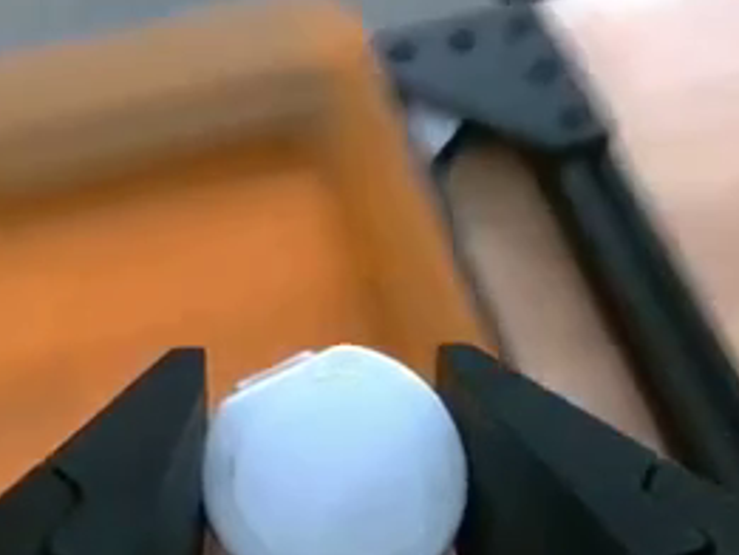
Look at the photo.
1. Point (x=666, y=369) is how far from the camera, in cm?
It's about 25.7 cm away.
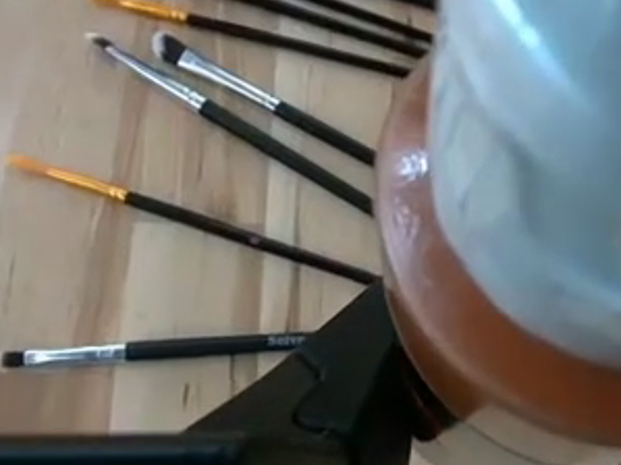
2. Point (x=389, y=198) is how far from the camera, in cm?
It's about 6.6 cm away.
